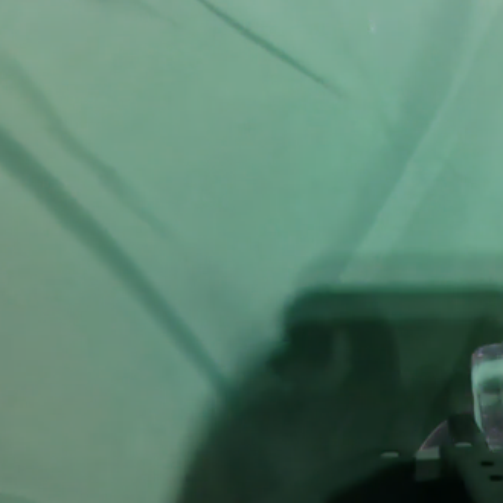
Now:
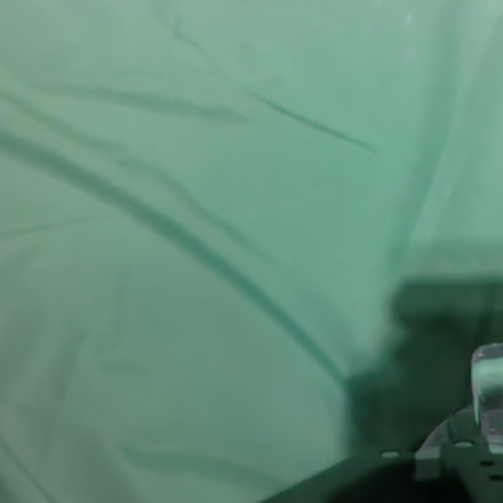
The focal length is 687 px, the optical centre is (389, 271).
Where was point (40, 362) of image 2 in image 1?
out of view
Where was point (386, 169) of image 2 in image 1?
[352, 125]
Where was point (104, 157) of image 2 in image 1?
out of view
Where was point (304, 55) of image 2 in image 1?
out of view
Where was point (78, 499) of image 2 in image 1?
out of view
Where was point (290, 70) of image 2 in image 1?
out of view
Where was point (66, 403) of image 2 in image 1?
out of view
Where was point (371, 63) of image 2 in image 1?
out of view
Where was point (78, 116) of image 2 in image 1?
out of view
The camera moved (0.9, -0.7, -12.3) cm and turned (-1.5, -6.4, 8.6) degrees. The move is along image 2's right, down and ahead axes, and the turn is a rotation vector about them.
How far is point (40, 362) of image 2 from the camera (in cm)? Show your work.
In image 1: out of view, so can't triangulate
Depth by eye ≈ 42.6 cm
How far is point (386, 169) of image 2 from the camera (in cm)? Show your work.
In image 1: (352, 125)
Lens distortion: small
Without the rotation = (352, 125) rotated by (1.5, 6.4, -8.6) degrees = (406, 108)
Shift in y = 108 − 169 = -61 px
Pixels from centre = 108 − 271 = -163 px
Depth = (focal length × move down − pixels from centre × move ahead) / shift = (687 × (-0.7) − (-163) × (-12.3)) / (-61) = (-480.9 − 2004.9) / (-61) = -2485.8 / (-61) = 40.8 cm
